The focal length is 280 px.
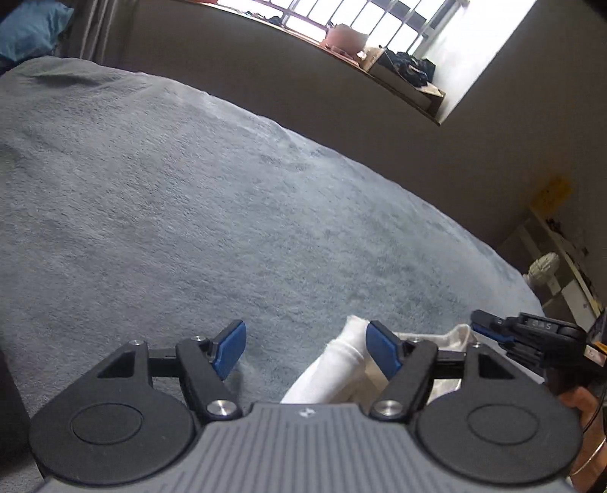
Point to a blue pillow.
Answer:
(30,30)

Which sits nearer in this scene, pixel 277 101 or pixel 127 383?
pixel 127 383

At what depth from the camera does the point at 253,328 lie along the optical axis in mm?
184

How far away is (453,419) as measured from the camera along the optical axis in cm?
5.0

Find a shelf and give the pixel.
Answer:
(564, 257)

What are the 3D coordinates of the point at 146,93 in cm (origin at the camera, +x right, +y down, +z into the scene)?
(-23.4, -24.6, 31.8)

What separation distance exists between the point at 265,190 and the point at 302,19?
1701 millimetres

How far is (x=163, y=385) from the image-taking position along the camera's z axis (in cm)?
13.3

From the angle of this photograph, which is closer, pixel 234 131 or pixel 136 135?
pixel 136 135

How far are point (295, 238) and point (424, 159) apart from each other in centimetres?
112.9

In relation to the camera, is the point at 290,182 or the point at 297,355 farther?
the point at 290,182

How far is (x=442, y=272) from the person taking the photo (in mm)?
376

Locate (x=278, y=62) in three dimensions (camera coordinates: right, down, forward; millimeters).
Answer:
(-105, -786, 925)

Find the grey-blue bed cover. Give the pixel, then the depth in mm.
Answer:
[227, 189], 266 mm

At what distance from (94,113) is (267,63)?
92.3cm

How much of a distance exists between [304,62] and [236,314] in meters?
1.103

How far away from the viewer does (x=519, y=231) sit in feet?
4.001

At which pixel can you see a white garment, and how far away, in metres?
[334,372], 0.149 metres

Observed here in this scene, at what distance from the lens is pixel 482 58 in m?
0.835

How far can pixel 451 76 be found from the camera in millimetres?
1039

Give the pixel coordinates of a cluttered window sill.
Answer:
(379, 57)

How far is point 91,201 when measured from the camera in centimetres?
17.7
